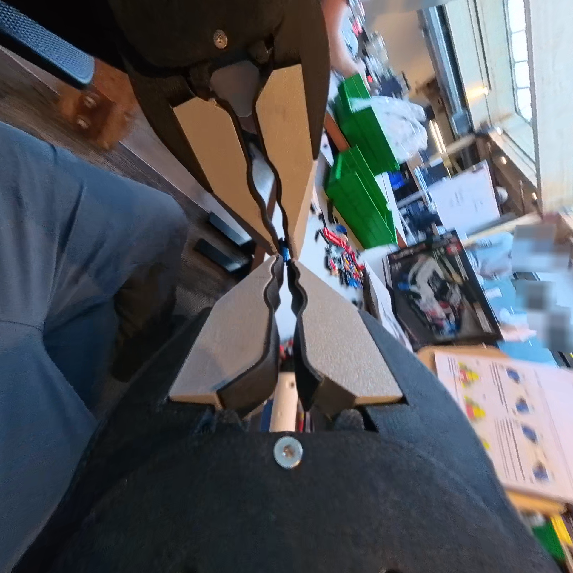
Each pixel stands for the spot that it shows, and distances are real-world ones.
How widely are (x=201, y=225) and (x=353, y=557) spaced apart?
4.219 ft

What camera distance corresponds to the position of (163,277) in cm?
36.0

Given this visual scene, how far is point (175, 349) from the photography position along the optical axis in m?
0.08

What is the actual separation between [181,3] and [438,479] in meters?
0.17

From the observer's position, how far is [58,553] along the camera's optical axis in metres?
0.04

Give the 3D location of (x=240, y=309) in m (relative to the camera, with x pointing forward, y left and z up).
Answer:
(0.095, 0.018, -0.009)

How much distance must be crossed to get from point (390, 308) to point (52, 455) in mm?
811

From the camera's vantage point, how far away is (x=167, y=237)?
1.468 ft

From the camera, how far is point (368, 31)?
4732mm

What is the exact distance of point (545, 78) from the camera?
13.180 feet

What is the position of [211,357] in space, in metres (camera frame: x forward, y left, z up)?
(0.075, 0.023, -0.022)

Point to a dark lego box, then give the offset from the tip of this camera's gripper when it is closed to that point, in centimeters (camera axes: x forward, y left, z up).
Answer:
[434, 288], offset (69.4, -52.1, -2.1)

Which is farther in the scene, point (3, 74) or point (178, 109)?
point (3, 74)

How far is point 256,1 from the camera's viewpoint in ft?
0.31

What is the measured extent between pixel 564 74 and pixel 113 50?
6.87 metres

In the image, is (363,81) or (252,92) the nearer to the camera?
(252,92)

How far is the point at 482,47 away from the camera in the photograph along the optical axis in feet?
16.06

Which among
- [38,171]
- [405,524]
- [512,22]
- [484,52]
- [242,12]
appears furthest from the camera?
[484,52]
